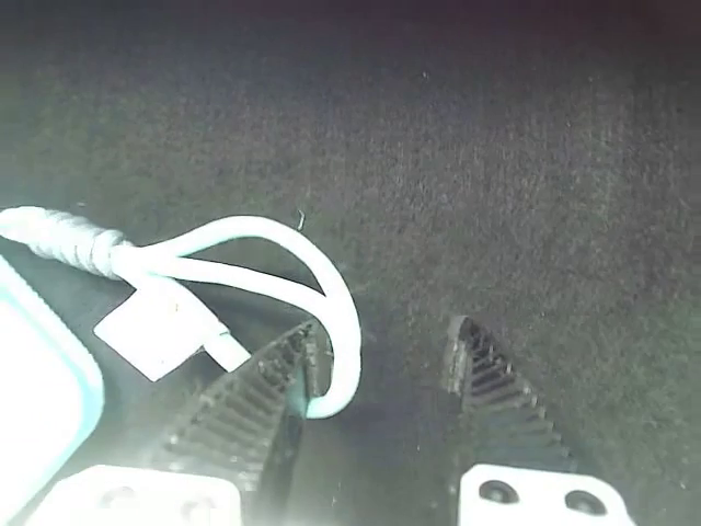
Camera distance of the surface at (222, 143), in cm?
The surface at (222, 143) appears at a camera distance of 19.5 cm.
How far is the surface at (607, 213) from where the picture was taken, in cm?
Along the camera's viewing axis, the surface at (607, 213) is 18.5 cm out.
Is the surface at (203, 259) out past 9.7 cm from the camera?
yes
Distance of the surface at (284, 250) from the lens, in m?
The surface at (284, 250) sits 0.188 m from the camera.
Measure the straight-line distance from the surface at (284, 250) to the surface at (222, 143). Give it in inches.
The distance of the surface at (284, 250) from the surface at (222, 143) is about 1.9 in.
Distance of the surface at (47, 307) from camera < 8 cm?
no
